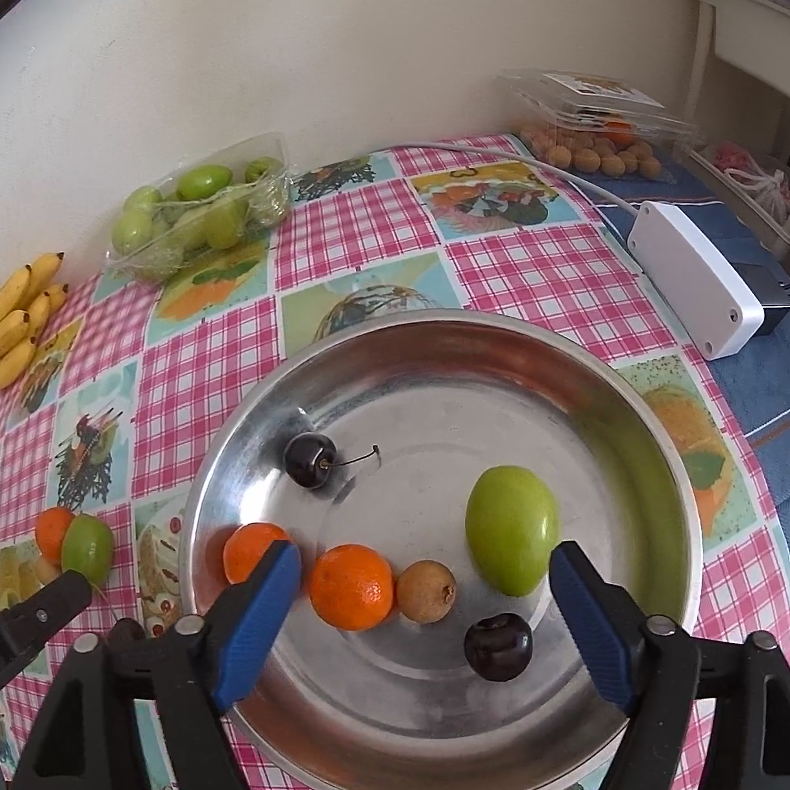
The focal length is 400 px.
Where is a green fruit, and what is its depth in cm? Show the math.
Location: (511, 522)
Opposite edges: (488, 581), (533, 473)
Size in pixels = √((533 - 488)² + (581 - 473)²) = 117 px
Actual size ≈ 4.7 cm
Distance = focal length × actual size / size in pixels = 400 × 4.7 / 117 = 16.1 cm
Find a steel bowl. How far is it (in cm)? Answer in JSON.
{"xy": [382, 717], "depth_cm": 14.7}
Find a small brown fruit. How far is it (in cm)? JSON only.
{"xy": [425, 589], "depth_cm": 15.0}
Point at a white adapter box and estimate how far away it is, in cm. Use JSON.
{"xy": [712, 301], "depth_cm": 18.3}
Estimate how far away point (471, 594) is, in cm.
16.9
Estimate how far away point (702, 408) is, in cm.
19.0
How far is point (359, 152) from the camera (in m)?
0.338
